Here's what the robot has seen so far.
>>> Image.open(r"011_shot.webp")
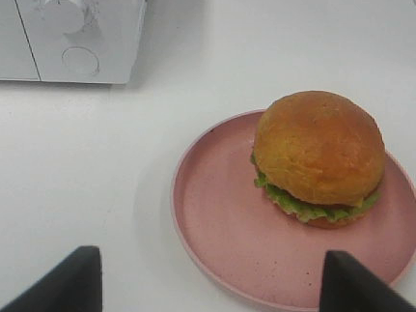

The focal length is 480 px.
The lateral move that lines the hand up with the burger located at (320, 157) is 8.2cm right.
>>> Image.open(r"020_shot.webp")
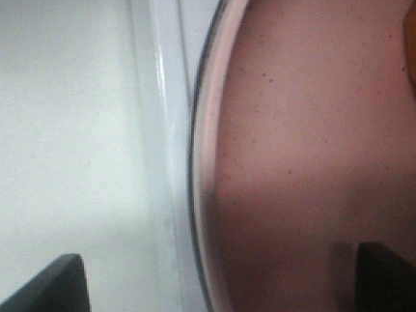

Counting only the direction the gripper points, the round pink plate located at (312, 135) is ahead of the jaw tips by 3.4cm.
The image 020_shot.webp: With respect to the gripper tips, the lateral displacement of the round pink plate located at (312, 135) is 2.9cm right.
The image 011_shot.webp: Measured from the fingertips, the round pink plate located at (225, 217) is 28.5cm away.
